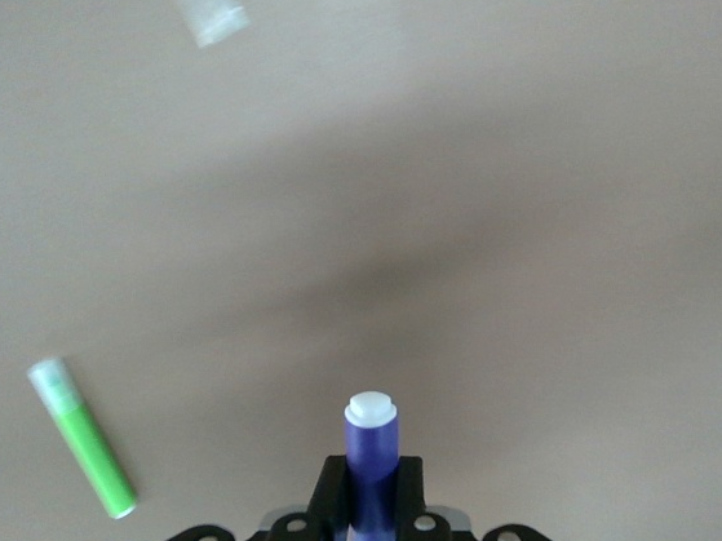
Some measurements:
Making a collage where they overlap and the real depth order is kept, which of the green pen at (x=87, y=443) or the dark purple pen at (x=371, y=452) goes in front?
the dark purple pen
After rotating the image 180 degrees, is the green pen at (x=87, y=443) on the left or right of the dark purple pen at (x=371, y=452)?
right
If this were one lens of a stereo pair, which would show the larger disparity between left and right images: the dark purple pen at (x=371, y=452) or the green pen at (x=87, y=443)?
the dark purple pen
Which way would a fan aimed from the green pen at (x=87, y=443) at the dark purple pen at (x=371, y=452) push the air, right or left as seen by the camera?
right
